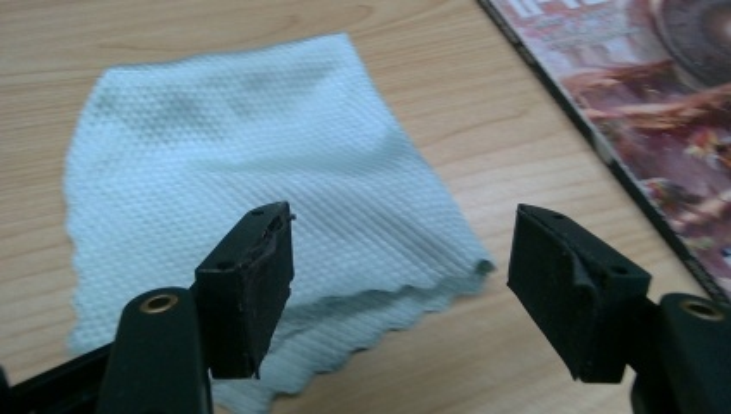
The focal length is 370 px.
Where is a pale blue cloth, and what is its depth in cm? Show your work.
Location: (259, 173)
Edge pixels: (74, 305), (397, 122)
Span in the image = sqrt((397 - 74)^2 + (305 - 122)^2) = 371 px
Real span: about 13.9 cm
Distance = focal length * real span / span in the image = 370 * 13.9 / 371 = 13.9 cm
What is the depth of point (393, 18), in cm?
20.6
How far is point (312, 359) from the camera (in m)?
0.12
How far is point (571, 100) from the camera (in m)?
0.18
